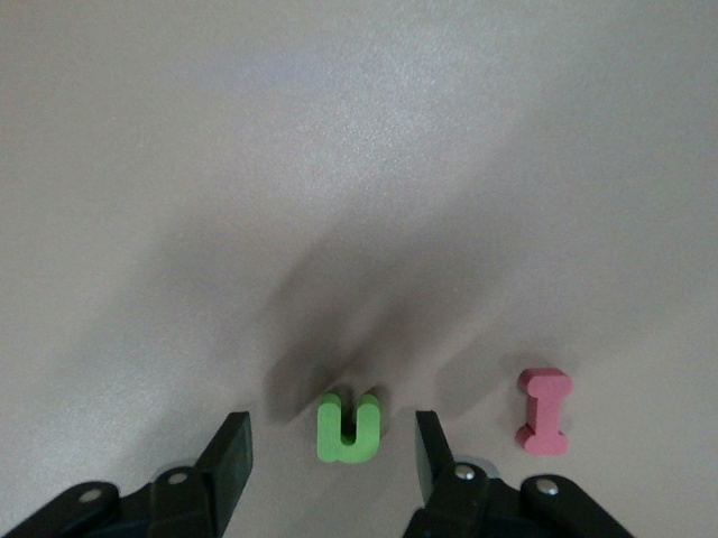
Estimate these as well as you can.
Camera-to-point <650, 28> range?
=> 0.146 metres
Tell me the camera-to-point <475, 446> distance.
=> 0.169 metres
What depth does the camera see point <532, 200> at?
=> 0.155 metres
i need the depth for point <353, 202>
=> 0.154 metres
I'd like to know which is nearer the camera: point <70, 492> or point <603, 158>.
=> point <70, 492>
